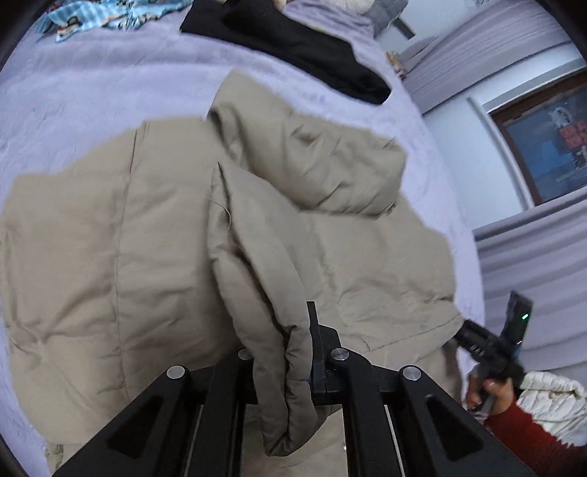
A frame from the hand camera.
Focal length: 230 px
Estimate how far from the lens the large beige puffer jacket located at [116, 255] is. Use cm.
10.2
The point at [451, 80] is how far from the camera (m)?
0.939
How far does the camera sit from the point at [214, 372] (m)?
0.069
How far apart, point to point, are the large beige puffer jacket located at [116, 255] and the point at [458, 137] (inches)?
64.5
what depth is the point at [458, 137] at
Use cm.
109.1
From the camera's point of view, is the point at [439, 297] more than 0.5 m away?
nope
